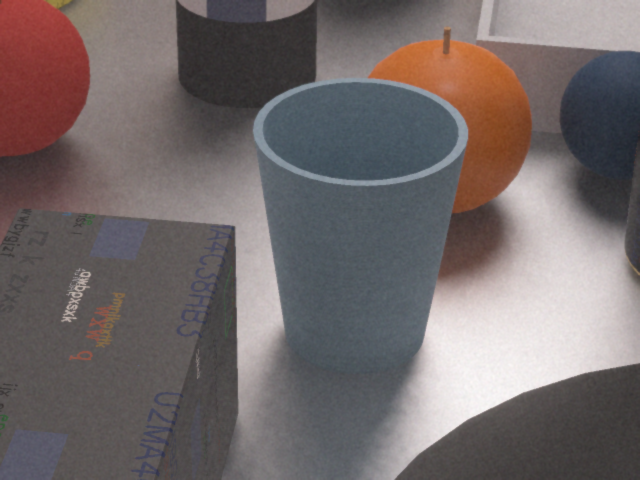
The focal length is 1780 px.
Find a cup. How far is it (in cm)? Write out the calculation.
Pixel: (358, 230)
Opposite edges: (352, 78), (397, 365)
Span in pixels = √((397 − 352)² + (365 − 78)²) = 291 px
Actual span ≈ 9.8 cm
Depth = focal length × actual span / span in pixels = 1780 × 9.8 / 291 = 59.9 cm
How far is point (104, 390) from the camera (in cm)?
46.9
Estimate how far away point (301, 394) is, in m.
0.588
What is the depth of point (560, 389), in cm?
56.7
